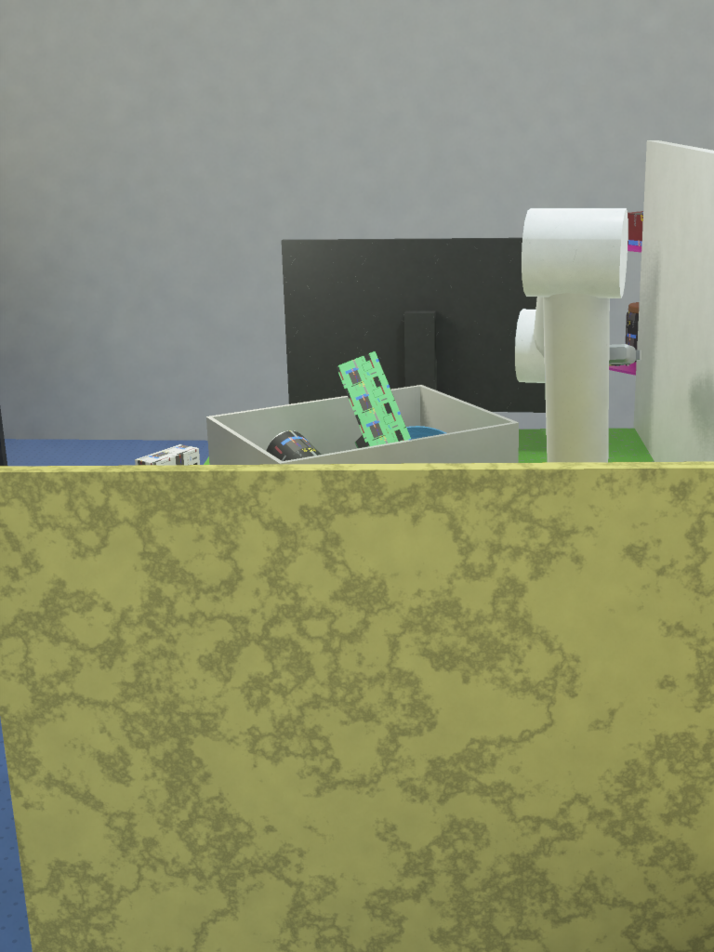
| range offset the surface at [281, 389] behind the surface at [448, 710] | 369 cm. |
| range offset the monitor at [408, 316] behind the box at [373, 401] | 36 cm. |
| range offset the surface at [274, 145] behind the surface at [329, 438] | 258 cm. |
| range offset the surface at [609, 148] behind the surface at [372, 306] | 228 cm. |
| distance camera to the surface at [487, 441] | 177 cm. |
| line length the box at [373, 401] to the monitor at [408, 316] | 40 cm. |
